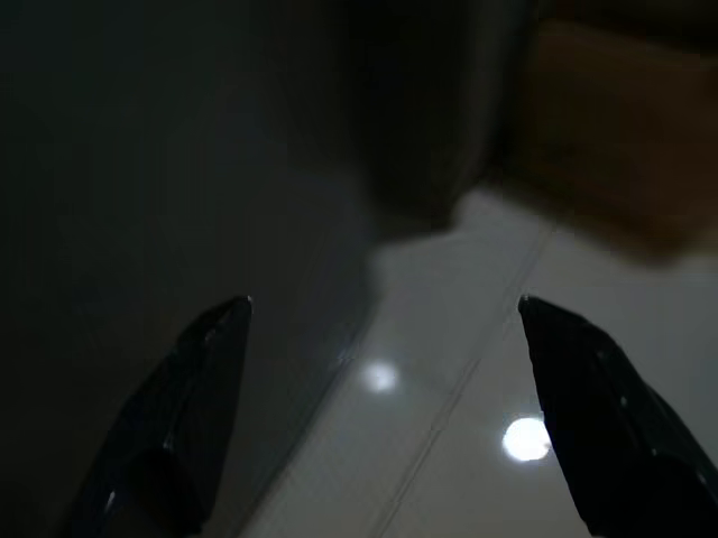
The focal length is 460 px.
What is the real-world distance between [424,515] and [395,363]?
0.859 feet

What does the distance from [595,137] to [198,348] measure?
0.941 m

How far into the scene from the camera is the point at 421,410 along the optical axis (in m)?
0.836

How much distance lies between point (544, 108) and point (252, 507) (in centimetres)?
89.7

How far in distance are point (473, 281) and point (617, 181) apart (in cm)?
33.7

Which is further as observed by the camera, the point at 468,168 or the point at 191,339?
the point at 468,168

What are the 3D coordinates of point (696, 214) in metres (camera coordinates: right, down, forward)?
(0.630, -0.101, 0.860)

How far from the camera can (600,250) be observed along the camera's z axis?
3.129 ft

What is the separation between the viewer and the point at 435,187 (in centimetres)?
91.6

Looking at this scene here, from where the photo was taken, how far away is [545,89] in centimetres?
85.9

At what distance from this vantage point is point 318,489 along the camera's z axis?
2.584 ft

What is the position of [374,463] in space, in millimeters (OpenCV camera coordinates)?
(20, 342, 798)

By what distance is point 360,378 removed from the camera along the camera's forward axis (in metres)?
0.878

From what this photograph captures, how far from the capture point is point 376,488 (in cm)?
77.7

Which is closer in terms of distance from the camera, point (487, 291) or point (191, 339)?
point (191, 339)

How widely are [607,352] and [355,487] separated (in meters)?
0.791

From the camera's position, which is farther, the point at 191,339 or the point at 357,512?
the point at 357,512

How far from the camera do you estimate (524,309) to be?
0.358 ft

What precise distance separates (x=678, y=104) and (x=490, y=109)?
0.314 meters

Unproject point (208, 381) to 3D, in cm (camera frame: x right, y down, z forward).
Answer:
(-2.7, 2.0, 8.1)

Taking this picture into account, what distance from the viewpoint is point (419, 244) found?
1.014 meters
